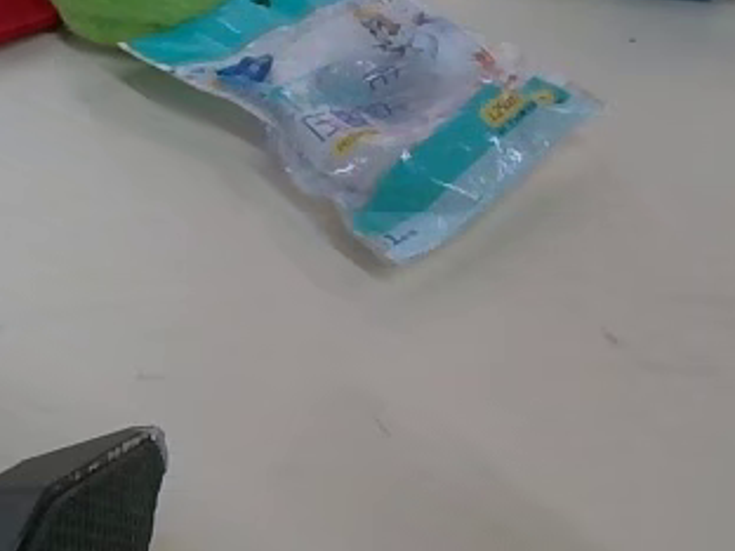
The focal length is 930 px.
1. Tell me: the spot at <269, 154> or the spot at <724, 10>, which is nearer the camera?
Should be the spot at <269, 154>.
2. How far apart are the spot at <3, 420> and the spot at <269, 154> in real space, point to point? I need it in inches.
Roughly 3.4 in.
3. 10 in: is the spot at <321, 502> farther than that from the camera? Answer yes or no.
no
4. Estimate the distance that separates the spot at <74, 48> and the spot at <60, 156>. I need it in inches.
approx 1.5 in
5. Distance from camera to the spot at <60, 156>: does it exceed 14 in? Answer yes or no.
no
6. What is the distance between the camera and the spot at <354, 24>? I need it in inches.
The camera is 9.0 in from the spot at <354, 24>.
